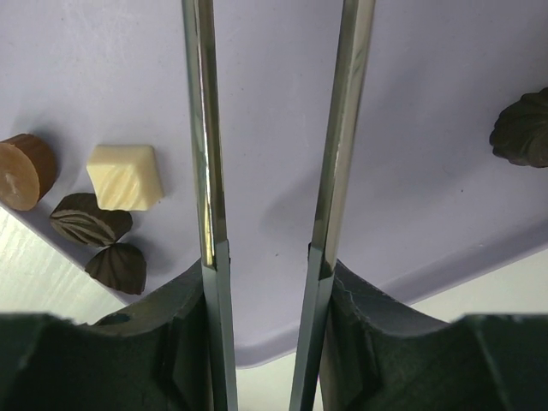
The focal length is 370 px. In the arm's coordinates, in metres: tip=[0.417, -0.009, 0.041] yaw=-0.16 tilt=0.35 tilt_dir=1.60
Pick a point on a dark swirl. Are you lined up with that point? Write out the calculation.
Dark swirl: at (539, 130)
Spot straight below the gripper: (273, 210)
Error right in the image ≈ 0.094 m
Error up in the image ≈ 0.049 m
Image right, in the arm's axes = (cos(yaw), sin(yaw)) = (cos(-0.16), sin(-0.16)) = (0.987, -0.159)
Image up, in the arm's axes = (-sin(yaw), cos(yaw)) = (0.159, 0.987)
Move = error right · image right + error up · image up = 0.094 · (0.987, -0.159) + 0.049 · (0.159, 0.987) = (0.101, 0.033) m
Target = tip + move = (0.417, -0.009) + (0.101, 0.033) = (0.518, 0.024) m
Distance to move = √(0.101² + 0.033²) = 0.106 m
Lined up (within 0.02 m)? 0.106 ≥ 0.02, so no
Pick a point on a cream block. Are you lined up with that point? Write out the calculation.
Cream block: at (121, 164)
Spot straight below the gripper: (273, 210)
Error right in the image ≈ -0.062 m
Error up in the image ≈ 0.028 m
Image right, in the arm's axes = (cos(yaw), sin(yaw)) = (cos(-0.16), sin(-0.16)) = (0.987, -0.159)
Image up, in the arm's axes = (-sin(yaw), cos(yaw)) = (0.159, 0.987)
Move = error right · image right + error up · image up = -0.062 · (0.987, -0.159) + 0.028 · (0.159, 0.987) = (-0.057, 0.037) m
Target = tip + move = (0.417, -0.009) + (-0.057, 0.037) = (0.360, 0.028) m
Distance to move = √((-0.057)² + 0.037²) = 0.068 m
Lined up (within 0.02 m)? 0.068 ≥ 0.02, so no
